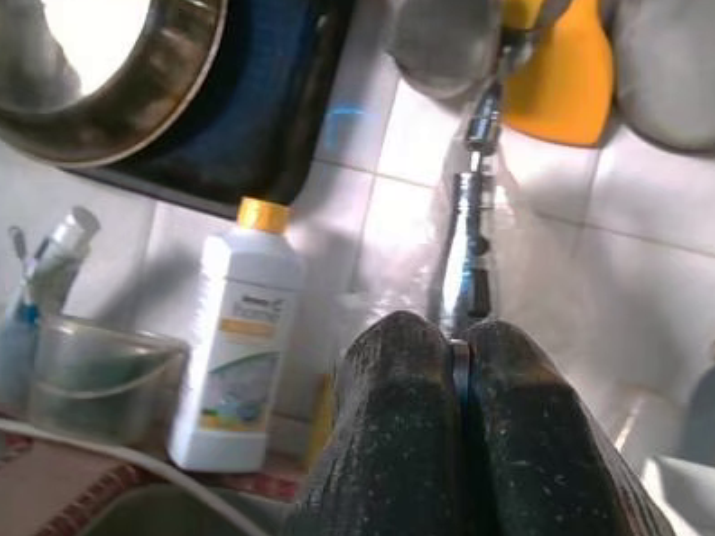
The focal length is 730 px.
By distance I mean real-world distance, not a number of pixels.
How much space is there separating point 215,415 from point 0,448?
0.173 metres

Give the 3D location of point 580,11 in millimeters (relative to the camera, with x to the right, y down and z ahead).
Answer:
(188, -215, 616)

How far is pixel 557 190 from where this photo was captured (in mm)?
662

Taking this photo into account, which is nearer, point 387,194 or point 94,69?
point 94,69

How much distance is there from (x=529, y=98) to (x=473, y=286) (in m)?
0.243

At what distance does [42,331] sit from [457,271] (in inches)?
13.48

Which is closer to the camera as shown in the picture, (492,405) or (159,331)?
(492,405)

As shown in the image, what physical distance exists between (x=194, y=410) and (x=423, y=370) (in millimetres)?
540

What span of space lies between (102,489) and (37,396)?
0.349 feet

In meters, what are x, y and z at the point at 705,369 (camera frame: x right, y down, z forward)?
(0.324, 0.094, 0.660)

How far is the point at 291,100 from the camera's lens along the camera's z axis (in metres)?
0.626

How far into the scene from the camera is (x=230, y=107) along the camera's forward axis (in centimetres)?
62.2

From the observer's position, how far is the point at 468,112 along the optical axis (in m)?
0.491

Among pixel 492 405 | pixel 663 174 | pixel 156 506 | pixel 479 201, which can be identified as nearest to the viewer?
pixel 492 405

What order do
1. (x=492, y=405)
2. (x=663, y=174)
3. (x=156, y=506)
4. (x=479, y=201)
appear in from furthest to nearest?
1. (x=663, y=174)
2. (x=156, y=506)
3. (x=479, y=201)
4. (x=492, y=405)

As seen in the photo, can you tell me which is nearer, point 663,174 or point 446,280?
point 446,280

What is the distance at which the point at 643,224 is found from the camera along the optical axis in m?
0.659

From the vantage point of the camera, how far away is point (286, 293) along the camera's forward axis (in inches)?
23.54

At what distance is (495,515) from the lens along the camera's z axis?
61mm

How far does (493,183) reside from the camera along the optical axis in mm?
480

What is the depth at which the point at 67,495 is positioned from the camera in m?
0.503

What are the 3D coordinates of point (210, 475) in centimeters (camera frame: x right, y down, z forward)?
(-12.2, 17.3, 60.1)

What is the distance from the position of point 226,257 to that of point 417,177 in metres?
0.195
